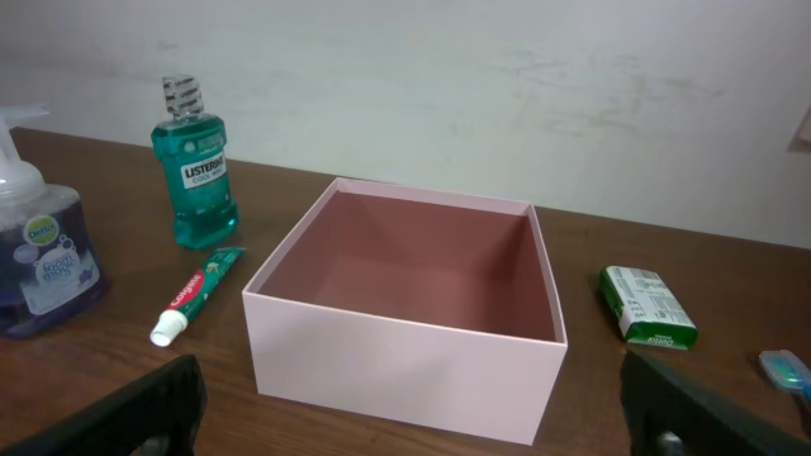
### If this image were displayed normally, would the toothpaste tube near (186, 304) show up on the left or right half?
Left.

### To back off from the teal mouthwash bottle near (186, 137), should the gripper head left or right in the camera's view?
Right.

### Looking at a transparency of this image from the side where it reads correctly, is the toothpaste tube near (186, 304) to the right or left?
Left.

